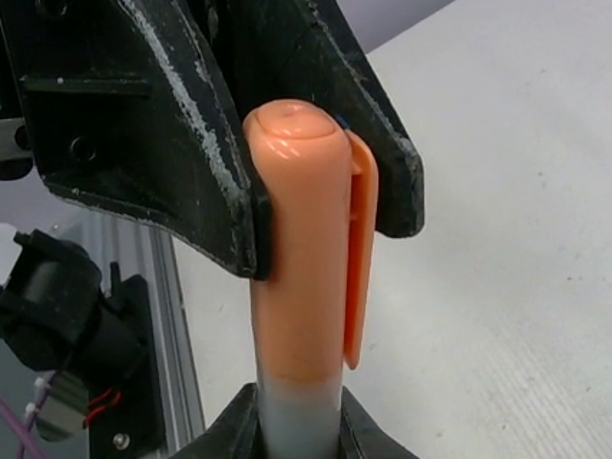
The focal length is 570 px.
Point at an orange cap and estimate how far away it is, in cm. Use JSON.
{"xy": [317, 169], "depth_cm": 7.0}
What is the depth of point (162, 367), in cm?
48.9
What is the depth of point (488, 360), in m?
0.374
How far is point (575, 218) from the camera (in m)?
0.402
